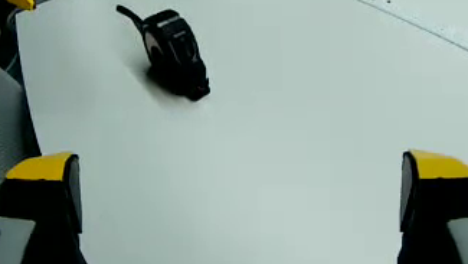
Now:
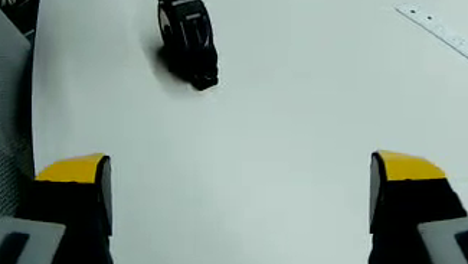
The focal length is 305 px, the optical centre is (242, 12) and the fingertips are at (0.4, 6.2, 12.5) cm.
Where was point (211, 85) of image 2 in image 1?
[203, 95]
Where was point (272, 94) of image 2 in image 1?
[261, 95]
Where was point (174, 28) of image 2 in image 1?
[163, 47]
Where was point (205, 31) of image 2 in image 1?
[191, 46]
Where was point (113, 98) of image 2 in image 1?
[114, 123]
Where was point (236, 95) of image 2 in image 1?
[229, 102]
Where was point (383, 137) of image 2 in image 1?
[370, 122]
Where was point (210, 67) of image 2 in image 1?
[201, 78]
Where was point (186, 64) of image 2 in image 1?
[178, 79]
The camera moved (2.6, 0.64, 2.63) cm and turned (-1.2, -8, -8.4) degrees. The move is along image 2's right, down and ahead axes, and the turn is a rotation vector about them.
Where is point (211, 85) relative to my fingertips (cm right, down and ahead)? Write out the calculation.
Match in image 1: (203, 95)
Lens distortion: small
With the camera's turn undone = (203, 95) rotated by (1.2, 8, 8.4) degrees = (235, 84)
Shift in x = 235 - 211 = 24 px
Pixels from centre = 235 - 242 = -7 px
Depth = (focal length * move right - pixels from centre * move ahead) / shift = (305 * 2.6 - (-7) * 2.63) / 24 = (793 - (-18.41)) / 24 = 811.41 / 24 = 33.8 cm
Right of the camera ~ -3.6 cm
Down from the camera ~ 8.2 cm
From the fingertips = (right, down, depth) - fingertips = (-3.6, 8.2, 33.8) - (0.4, 6.2, 12.5) = (-4.0, 2.0, 21.3) cm
Between the fingers? no
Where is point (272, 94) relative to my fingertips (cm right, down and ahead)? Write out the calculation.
Match in image 1: (261, 95)
Lens distortion: small
With the camera's turn undone = (261, 95) rotated by (1.2, 8, 8.4) degrees = (292, 94)
Shift in x = 292 - 272 = 20 px
Pixels from centre = 292 - 242 = 50 px
Depth = (focal length * move right - pixels from centre * move ahead) / shift = (305 * 2.6 - 50 * 2.63) / 20 = (793 - 131.5) / 20 = 661.5 / 20 = 33.1 cm
Right of the camera ~ 3.3 cm
Down from the camera ~ 9.1 cm
From the fingertips = (right, down, depth) - fingertips = (3.3, 9.1, 33.1) - (0.4, 6.2, 12.5) = (2.9, 2.9, 20.6) cm
Between the fingers? no
